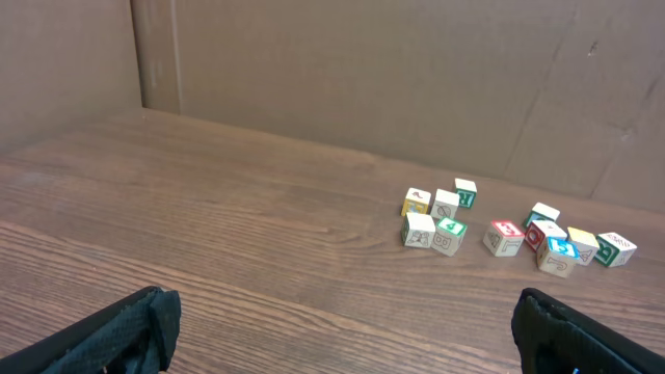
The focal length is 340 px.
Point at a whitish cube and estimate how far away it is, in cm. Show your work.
Location: (451, 229)
Edge pixels: (441, 252), (454, 220)
Size in the image = √((454 - 441)² + (252 - 220)²) = 35 px
Physical size ≈ 4.0 cm
Depth = focal length × physical size / size in the image = 340 × 4.0 / 35 = 38.9 cm
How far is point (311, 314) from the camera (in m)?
0.299
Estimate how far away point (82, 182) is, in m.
0.431
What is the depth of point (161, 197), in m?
0.423
